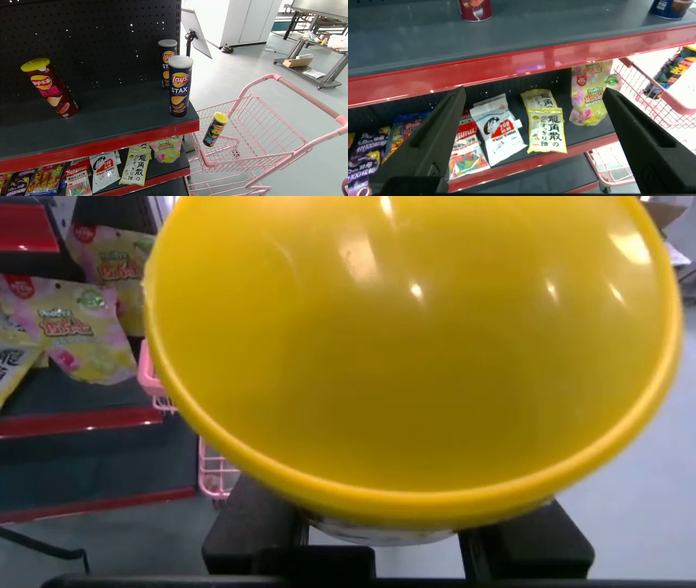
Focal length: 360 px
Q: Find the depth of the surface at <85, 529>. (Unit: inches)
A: 38 inches
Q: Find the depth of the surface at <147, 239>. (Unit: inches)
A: 26 inches
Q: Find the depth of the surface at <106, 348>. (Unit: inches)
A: 25 inches
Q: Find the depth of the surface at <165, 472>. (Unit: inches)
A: 39 inches
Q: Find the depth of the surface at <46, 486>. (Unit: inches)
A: 36 inches
